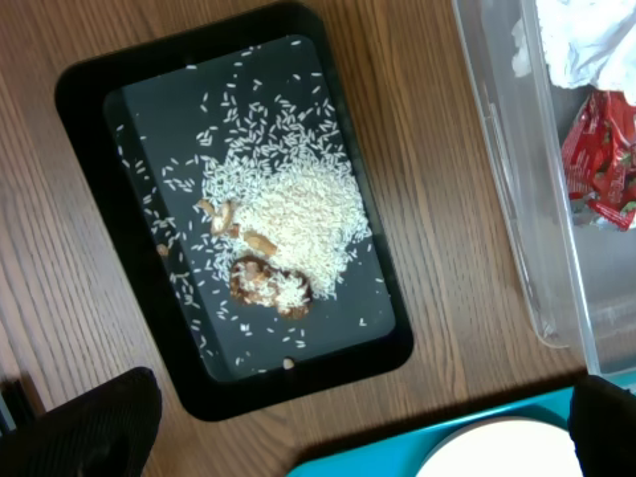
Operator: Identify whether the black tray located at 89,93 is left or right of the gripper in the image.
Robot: Left.
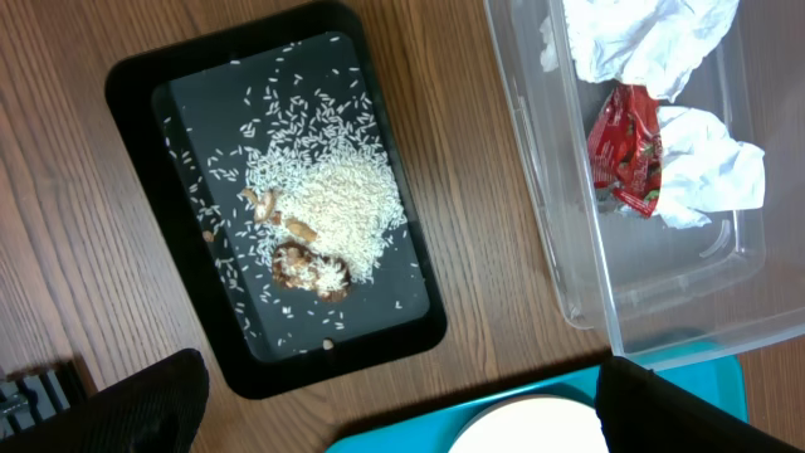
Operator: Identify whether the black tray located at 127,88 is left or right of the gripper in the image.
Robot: Left.
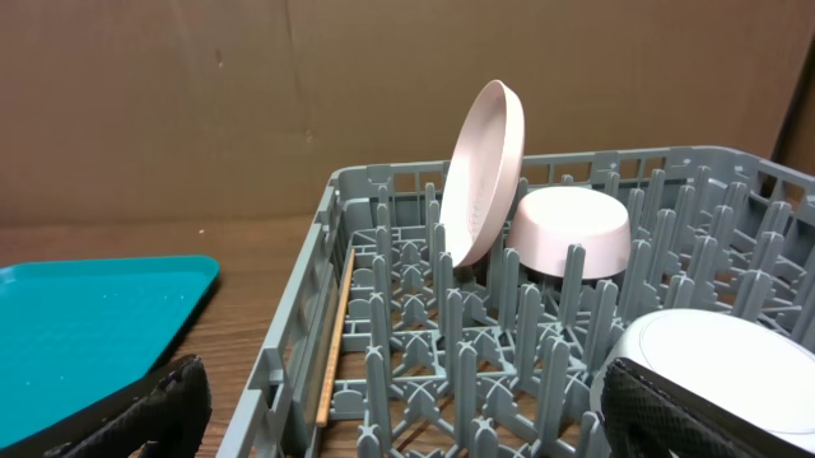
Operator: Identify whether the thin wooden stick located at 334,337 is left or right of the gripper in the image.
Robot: Left.
